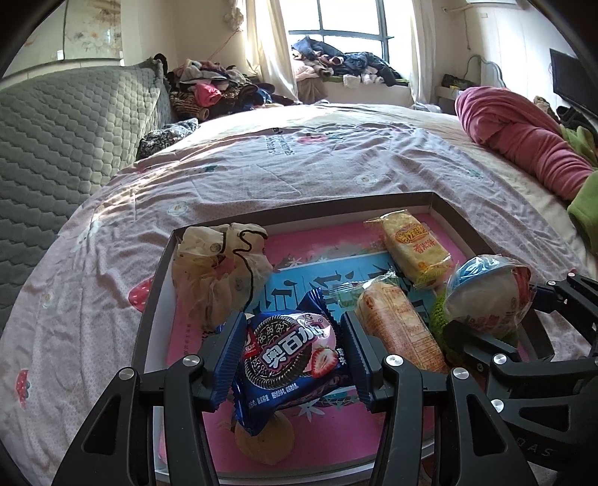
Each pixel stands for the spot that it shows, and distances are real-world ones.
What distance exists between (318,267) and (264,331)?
10.2 cm

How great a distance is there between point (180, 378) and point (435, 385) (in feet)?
0.298

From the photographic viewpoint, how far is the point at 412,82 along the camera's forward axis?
180.5 cm

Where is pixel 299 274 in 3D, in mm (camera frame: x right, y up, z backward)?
(4, -16, -202)

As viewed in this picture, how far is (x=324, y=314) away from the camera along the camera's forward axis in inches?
4.89

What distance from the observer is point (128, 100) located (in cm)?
66.6

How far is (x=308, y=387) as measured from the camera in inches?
3.59

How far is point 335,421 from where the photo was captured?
113 millimetres

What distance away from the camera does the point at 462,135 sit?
2.052 ft

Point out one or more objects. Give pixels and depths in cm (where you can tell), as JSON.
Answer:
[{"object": "crumpled cream cloth bag", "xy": [221, 269], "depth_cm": 17.1}, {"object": "wrapped instant-noodle bowl", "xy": [486, 295], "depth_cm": 9.2}, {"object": "blue Oreo packet", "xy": [289, 359], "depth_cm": 10.2}, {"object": "shallow grey box", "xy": [453, 221], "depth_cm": 21.0}, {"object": "rolled pink blanket", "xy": [523, 142]}, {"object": "grey quilted cushion", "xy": [67, 131]}]

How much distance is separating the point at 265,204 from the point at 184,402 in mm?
235

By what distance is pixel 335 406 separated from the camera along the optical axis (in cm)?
12.1

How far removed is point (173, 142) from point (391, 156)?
35.19 inches

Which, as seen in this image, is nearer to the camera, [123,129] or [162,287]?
[162,287]

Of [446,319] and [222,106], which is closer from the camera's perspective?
[446,319]

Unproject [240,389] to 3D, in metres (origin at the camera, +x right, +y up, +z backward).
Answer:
(-0.027, -0.065, -0.097)

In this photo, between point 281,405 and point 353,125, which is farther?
point 353,125

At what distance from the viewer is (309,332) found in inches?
4.32
